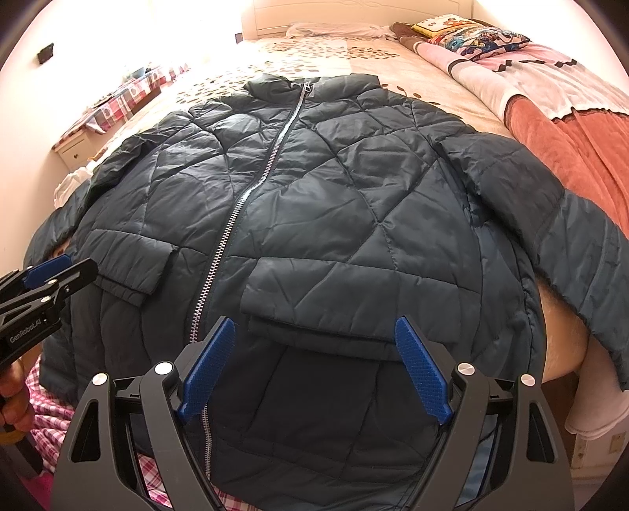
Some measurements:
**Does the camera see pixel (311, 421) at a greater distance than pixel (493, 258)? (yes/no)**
No

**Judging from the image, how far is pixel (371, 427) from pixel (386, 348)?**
Approximately 58 mm.

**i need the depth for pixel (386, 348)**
Close to 133 mm.

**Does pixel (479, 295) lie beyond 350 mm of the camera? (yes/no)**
No

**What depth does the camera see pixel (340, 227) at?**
About 171 mm.

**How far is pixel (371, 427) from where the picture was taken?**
The depth is 129 mm.

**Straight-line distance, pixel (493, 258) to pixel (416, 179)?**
Roughly 108 mm.

